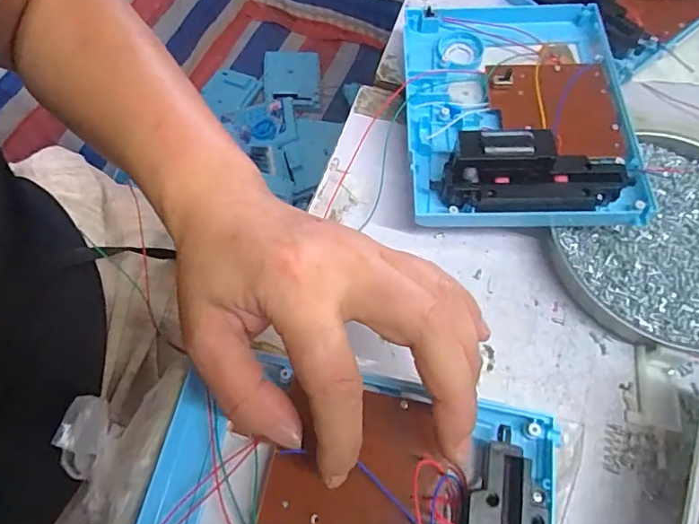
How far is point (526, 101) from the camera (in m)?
0.294
